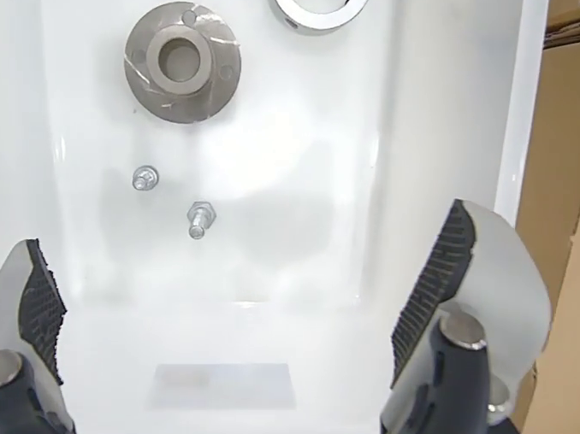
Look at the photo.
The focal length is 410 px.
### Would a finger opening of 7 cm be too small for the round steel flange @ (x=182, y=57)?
no

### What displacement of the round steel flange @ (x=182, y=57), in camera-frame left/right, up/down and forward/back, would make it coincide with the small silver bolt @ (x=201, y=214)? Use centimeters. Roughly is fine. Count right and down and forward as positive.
0, 7, 3

